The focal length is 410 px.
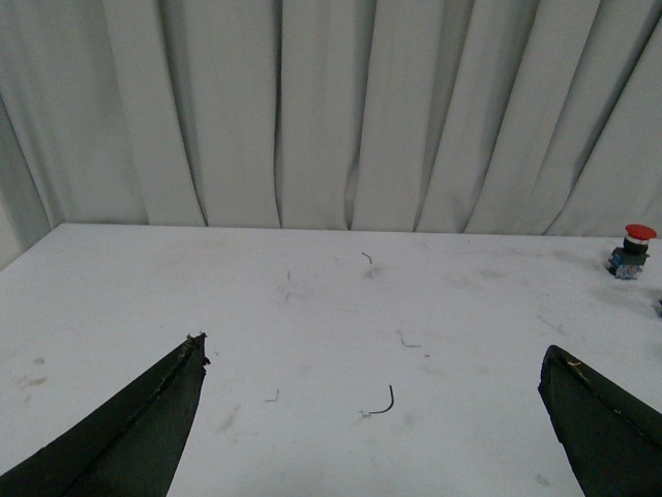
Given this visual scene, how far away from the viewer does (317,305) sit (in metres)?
0.523

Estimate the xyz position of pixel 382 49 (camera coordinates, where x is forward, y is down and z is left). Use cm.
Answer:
(51.5, -25.7, -6.4)

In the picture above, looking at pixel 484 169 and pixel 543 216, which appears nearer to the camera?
pixel 484 169

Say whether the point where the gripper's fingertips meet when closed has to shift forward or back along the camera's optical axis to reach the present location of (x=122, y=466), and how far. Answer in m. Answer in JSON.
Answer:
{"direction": "back", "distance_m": 0.034}

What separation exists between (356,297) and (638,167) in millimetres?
480

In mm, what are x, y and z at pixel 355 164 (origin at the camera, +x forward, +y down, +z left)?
(620, -135, -36)

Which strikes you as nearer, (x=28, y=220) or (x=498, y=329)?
(x=498, y=329)

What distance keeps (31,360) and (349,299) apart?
35.7 centimetres

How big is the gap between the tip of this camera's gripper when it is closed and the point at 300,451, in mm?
290

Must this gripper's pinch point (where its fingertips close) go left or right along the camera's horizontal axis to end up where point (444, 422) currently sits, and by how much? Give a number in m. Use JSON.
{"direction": "right", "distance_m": 0.095}

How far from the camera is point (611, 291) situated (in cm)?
57.3

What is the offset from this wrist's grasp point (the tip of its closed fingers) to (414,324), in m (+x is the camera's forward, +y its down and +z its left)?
(0.399, 0.064, -0.091)

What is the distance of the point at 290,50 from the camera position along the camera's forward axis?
1.701ft

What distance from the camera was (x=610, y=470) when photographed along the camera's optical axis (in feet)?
0.257

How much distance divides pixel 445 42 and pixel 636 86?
0.269 m

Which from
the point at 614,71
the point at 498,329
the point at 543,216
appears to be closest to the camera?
the point at 498,329

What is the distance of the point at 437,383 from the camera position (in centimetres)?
42.1

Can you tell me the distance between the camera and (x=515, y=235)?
70.4 centimetres

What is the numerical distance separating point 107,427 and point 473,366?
432 millimetres

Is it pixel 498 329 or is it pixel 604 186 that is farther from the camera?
pixel 604 186

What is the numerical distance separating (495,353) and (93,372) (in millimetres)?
430

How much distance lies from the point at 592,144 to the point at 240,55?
519 mm

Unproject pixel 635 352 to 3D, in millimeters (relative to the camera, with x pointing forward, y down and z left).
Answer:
(471, 113, -350)

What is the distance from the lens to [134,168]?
63.0 centimetres

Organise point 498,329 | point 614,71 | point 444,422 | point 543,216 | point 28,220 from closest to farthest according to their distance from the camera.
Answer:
1. point 444,422
2. point 498,329
3. point 614,71
4. point 28,220
5. point 543,216

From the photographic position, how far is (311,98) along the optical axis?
0.555 m

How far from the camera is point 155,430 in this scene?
77mm
